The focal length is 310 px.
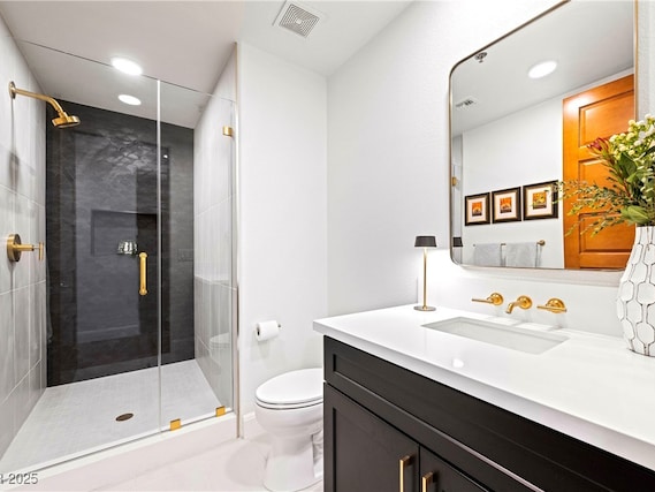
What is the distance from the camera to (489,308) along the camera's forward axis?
126cm

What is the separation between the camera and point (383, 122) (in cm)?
182

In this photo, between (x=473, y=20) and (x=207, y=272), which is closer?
(x=473, y=20)

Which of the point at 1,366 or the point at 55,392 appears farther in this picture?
the point at 55,392

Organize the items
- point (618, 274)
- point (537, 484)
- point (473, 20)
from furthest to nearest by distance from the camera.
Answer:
point (473, 20)
point (618, 274)
point (537, 484)

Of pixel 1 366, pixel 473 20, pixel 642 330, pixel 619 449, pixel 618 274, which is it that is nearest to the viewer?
pixel 619 449

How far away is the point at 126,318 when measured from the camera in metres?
2.23

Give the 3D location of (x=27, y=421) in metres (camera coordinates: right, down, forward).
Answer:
(-1.76, 1.03, 1.89)

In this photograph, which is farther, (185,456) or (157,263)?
(157,263)

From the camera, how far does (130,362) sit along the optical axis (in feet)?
7.32

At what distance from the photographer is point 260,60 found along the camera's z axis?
6.90ft

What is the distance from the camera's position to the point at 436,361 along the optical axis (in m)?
0.74

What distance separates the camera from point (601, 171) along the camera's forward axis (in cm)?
95

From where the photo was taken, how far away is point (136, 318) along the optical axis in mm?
2226

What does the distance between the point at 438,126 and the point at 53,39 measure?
95.0 inches

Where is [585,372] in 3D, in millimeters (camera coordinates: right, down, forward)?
(572, 280, 656)

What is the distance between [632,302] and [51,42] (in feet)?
10.4

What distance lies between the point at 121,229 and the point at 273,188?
3.42 ft

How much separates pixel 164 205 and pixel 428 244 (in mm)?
1797

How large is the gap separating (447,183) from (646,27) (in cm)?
77

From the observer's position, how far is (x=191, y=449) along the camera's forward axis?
1861mm

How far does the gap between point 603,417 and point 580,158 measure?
874mm

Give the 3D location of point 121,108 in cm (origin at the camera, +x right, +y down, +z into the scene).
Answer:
(-137, -92, 213)
